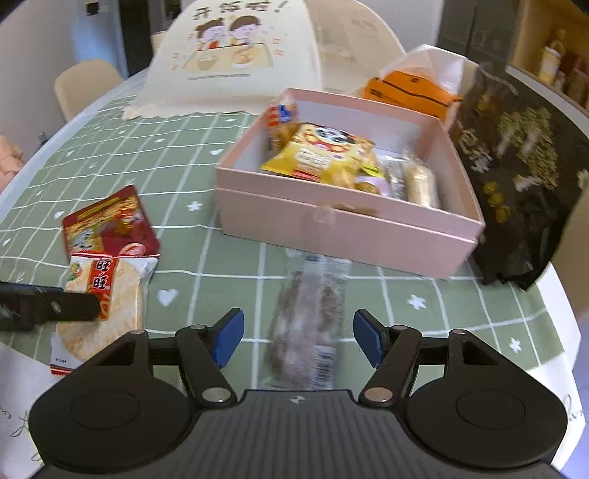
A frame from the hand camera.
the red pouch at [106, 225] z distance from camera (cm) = 21.3
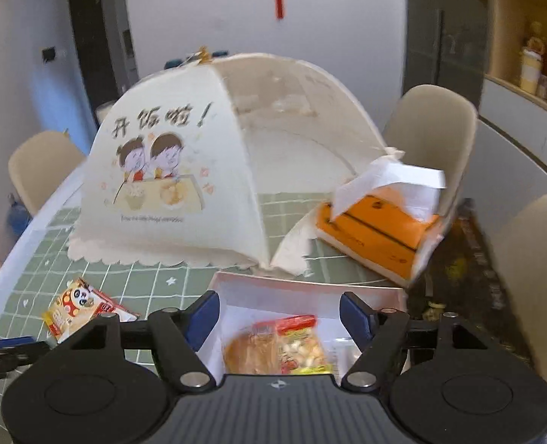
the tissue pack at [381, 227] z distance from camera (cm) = 32.3
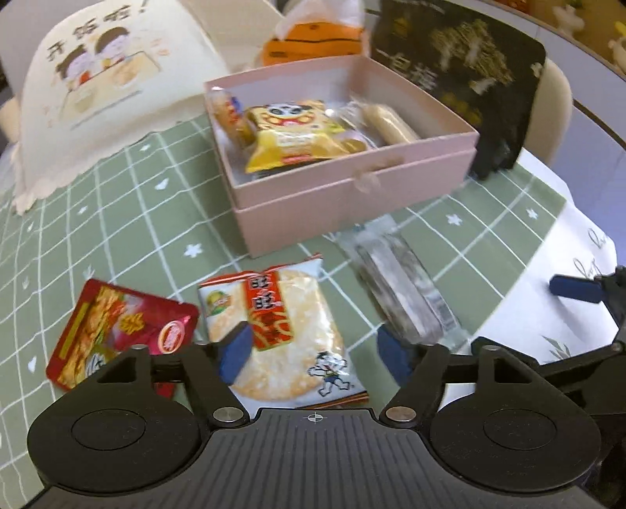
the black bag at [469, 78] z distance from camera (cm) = 22.3
